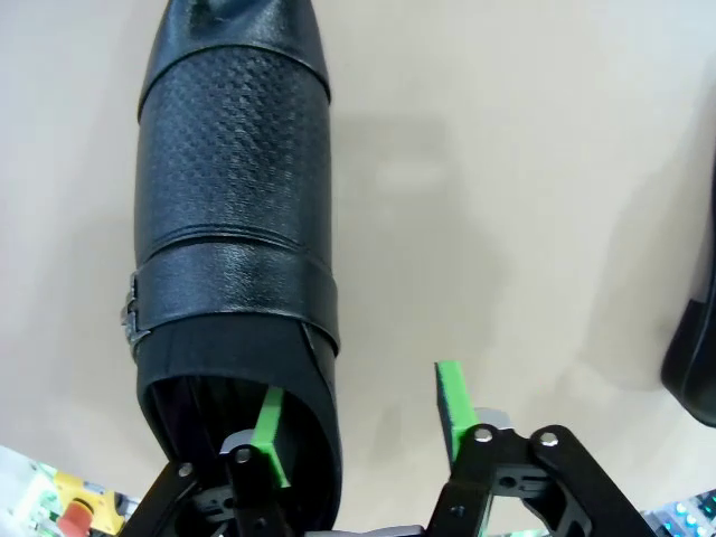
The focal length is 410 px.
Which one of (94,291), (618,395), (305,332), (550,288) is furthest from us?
(618,395)

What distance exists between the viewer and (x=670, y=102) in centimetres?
19.4

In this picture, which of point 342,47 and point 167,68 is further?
point 342,47

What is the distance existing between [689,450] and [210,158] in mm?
484

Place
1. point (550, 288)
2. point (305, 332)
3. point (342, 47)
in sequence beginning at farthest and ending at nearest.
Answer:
point (550, 288), point (342, 47), point (305, 332)

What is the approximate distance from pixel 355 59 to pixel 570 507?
7.69 inches

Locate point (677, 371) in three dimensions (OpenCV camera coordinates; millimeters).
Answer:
(239, 72, 232)

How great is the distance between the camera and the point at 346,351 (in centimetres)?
21.8

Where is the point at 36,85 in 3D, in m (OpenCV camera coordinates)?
(-0.182, -0.107, 0.158)

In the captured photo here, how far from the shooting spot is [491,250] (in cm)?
21.0

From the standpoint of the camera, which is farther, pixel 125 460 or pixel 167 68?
pixel 125 460

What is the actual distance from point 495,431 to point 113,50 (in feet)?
0.777

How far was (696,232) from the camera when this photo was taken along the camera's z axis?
22.2cm

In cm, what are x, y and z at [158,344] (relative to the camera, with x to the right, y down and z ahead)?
(-5.9, 2.0, 10.9)

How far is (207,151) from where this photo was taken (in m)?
0.121

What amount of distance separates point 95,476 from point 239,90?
11.10 inches

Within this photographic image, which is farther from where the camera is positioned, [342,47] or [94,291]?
[94,291]

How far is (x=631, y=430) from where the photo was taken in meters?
0.266

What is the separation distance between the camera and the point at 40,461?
22.3 centimetres

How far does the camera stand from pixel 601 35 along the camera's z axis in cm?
18.0

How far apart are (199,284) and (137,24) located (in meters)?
0.155

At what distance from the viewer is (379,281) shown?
209mm

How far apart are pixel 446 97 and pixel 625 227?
0.457 ft
